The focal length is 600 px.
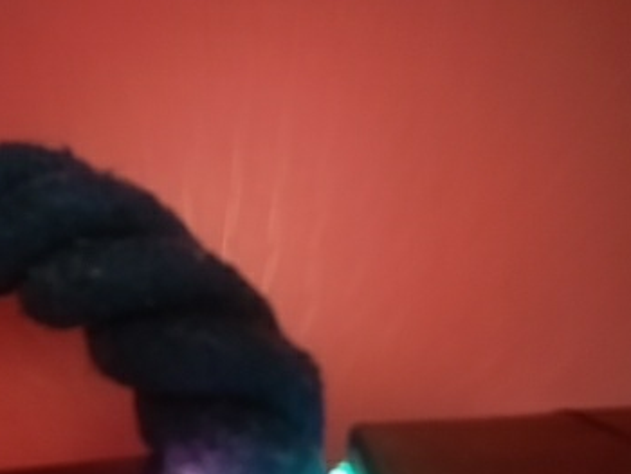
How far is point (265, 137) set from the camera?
114 mm

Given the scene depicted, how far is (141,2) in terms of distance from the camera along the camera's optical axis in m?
0.111

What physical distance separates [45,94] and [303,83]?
48mm

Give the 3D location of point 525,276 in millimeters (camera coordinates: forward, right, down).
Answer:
(121, 42, 8)

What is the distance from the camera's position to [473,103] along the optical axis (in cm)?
12.3

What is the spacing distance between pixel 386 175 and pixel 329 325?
0.031m

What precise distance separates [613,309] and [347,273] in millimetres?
57

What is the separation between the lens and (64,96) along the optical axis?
10.7 cm

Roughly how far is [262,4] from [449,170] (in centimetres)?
4.8

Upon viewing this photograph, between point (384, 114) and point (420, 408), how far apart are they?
2.26 inches

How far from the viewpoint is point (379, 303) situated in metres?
0.115

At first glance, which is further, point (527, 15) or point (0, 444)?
point (527, 15)

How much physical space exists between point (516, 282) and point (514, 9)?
0.056 metres

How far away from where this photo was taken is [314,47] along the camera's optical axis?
0.385 ft

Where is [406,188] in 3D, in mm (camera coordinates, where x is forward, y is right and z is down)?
(118, 18, -9)

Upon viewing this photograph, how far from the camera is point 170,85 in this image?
0.111m

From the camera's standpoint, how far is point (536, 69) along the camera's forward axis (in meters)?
0.126

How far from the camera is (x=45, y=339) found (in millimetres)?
102

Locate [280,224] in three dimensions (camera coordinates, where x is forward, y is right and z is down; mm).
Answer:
(113, -7, -2)
